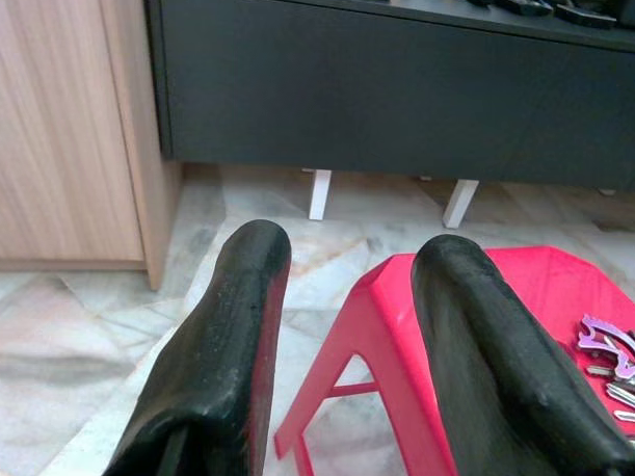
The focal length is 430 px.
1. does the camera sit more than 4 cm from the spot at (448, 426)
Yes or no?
Yes.
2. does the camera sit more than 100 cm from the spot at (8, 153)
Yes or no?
No.
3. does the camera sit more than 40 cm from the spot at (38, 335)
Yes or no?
Yes.
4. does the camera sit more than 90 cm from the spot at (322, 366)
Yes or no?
No.
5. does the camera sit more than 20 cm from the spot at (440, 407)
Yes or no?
No.
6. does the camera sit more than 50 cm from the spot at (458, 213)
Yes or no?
Yes.
